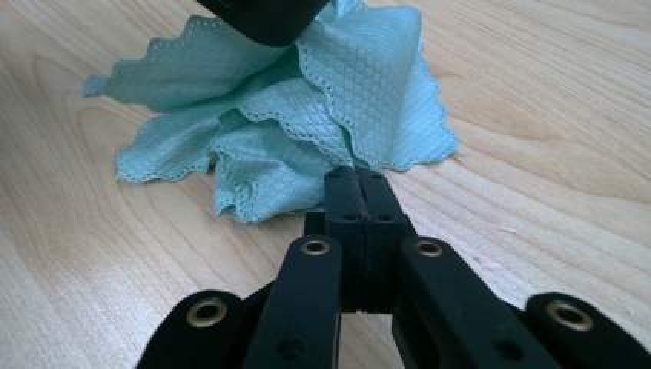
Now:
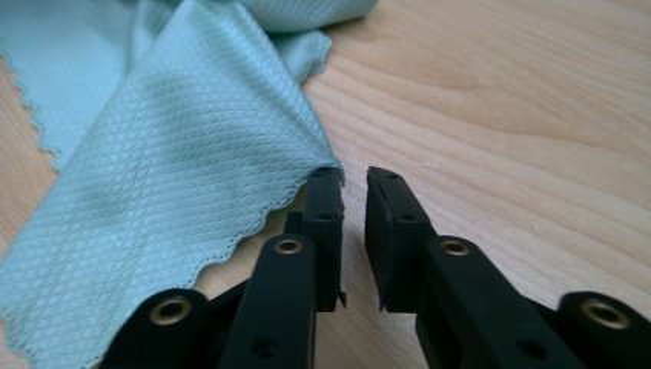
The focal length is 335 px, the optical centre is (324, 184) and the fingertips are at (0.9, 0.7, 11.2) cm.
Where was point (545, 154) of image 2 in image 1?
[635, 222]
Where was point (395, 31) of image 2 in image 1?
[459, 69]
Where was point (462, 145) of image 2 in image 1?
[540, 206]
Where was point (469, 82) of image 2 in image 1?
[542, 131]
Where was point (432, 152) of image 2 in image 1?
[507, 213]
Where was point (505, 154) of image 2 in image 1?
[589, 219]
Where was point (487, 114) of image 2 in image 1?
[565, 170]
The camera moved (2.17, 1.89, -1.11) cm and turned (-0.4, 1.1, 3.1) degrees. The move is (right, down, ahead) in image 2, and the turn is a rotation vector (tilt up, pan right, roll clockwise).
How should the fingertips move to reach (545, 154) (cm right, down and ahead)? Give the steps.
Match in image 1: (635, 222)
Lens distortion: small
Without the rotation = (635, 222) rotated by (0.4, -1.1, -3.1) degrees = (625, 203)
Disparity in x = 625 - 545 = 80 px
Pixels from centre = 625 - 324 = 301 px
Depth = (focal length × move right - pixels from centre × move ahead) / disparity = (335 × 2.17 - 301 × (-1.11)) / 80 = (726.95 - (-334.11)) / 80 = 1061.06 / 80 = 13.3 cm
Right of the camera = (x - centre x) × depth / focal length = (545 - 324) × 13.3 / 335 = 8.8 cm
Down from the camera = (y - centre y) × depth / focal length = (154 - 184) × 13.3 / 335 = -1.2 cm
Offset = (right, down, depth) - fingertips = (8.8, -1.2, 13.3) - (0.9, 0.7, 11.2) = (7.9, -1.9, 2.1) cm
Between the fingers? no
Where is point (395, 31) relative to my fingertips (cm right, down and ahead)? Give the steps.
Match in image 1: (459, 69)
Lens distortion: small
Without the rotation = (459, 69) rotated by (0.4, -1.1, -3.1) degrees = (445, 60)
Disparity in x = 445 - 395 = 50 px
Pixels from centre = 445 - 324 = 121 px
Depth = (focal length × move right - pixels from centre × move ahead) / disparity = (335 × 2.17 - 121 × (-1.11)) / 50 = (726.95 - (-134.31)) / 50 = 861.26 / 50 = 17.2 cm
Right of the camera = (x - centre x) × depth / focal length = (395 - 324) × 17.2 / 335 = 3.6 cm
Down from the camera = (y - centre y) × depth / focal length = (31 - 184) × 17.2 / 335 = -7.9 cm
Offset = (right, down, depth) - fingertips = (3.6, -7.9, 17.2) - (0.9, 0.7, 11.2) = (2.7, -8.6, 6.0) cm
Between the fingers? no
